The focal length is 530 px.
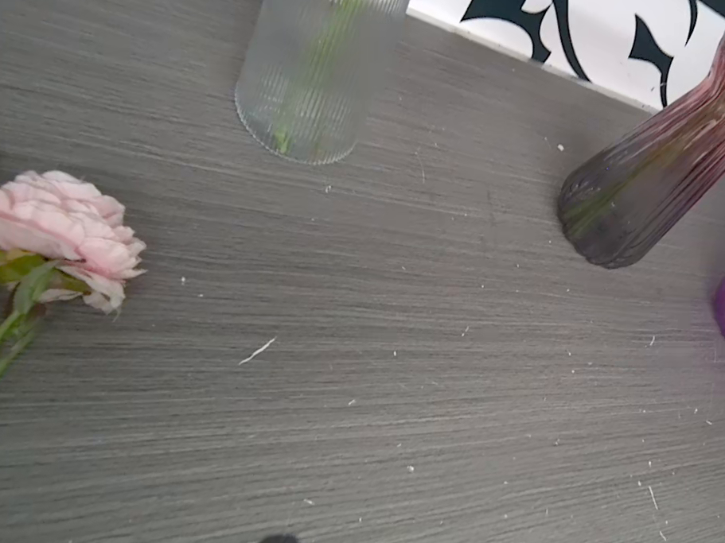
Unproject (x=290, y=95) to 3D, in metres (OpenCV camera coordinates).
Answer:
(-0.041, -0.106, 0.370)

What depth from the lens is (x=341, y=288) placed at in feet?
1.260

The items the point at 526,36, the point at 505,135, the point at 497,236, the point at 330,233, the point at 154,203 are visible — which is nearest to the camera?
the point at 154,203

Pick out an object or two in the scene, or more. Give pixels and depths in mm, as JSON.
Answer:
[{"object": "loose flowers", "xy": [44, 230], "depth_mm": 288}]

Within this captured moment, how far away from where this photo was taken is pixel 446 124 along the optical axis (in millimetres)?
487

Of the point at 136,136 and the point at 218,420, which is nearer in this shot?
the point at 218,420

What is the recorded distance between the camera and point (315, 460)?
1.085 ft

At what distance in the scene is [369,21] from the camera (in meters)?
0.324

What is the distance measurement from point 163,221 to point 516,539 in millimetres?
288

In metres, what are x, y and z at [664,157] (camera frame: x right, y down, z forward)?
(0.237, -0.087, 0.376)

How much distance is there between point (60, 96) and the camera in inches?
15.19

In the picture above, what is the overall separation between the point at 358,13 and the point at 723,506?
1.506 feet

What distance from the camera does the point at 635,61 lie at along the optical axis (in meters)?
0.612

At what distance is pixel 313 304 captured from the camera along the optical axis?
0.372 meters

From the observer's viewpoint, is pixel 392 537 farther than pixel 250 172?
No

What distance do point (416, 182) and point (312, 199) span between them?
8.8 cm

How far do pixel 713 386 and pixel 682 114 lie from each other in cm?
26.3

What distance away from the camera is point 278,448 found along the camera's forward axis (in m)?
0.329
